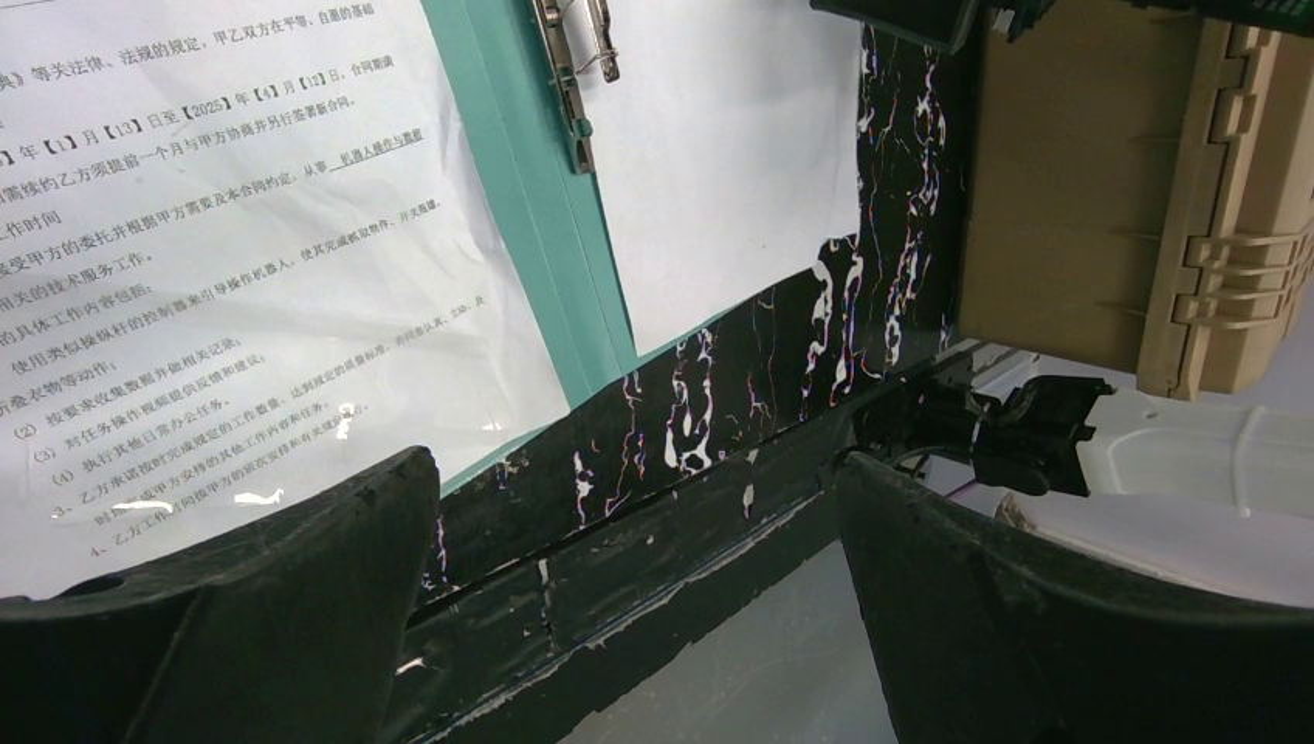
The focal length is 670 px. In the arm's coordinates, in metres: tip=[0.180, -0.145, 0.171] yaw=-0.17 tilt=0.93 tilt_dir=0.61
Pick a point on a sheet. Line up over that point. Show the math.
Sheet: pixel (267, 318)
Going straight down, the gripper lands at: (363, 344)
Offset right in the image: about -0.032 m
Offset up in the image: about 0.015 m
Image right, in the arm's axes = (cos(yaw), sin(yaw)) = (cos(-0.17), sin(-0.17)) = (0.986, -0.169)
Image up, in the arm's axes = (-sin(yaw), cos(yaw)) = (0.169, 0.986)
Move = offset right * image right + offset up * image up = -0.032 * (0.986, -0.169) + 0.015 * (0.169, 0.986) = (-0.029, 0.020) m
Target = tip + move = (0.180, -0.145) + (-0.029, 0.020) = (0.151, -0.125) m
Distance to move = sqrt((-0.029)^2 + 0.020^2) = 0.035 m
Already lined up (within 0.02 m)? 0.035 >= 0.02, so no
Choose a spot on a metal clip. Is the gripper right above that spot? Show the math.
Metal clip: pixel (572, 104)
Going straight down, the gripper lands at: (363, 344)
Offset right in the image: about 0.097 m
Offset up in the image: about 0.093 m
Image right, in the arm's axes = (cos(yaw), sin(yaw)) = (cos(-0.17), sin(-0.17)) = (0.986, -0.169)
Image up, in the arm's axes = (-sin(yaw), cos(yaw)) = (0.169, 0.986)
Move = offset right * image right + offset up * image up = 0.097 * (0.986, -0.169) + 0.093 * (0.169, 0.986) = (0.111, 0.075) m
Target = tip + move = (0.180, -0.145) + (0.111, 0.075) = (0.291, -0.070) m
Distance to move = sqrt(0.111^2 + 0.075^2) = 0.134 m
Lined up (within 0.02 m)? 0.134 >= 0.02, so no
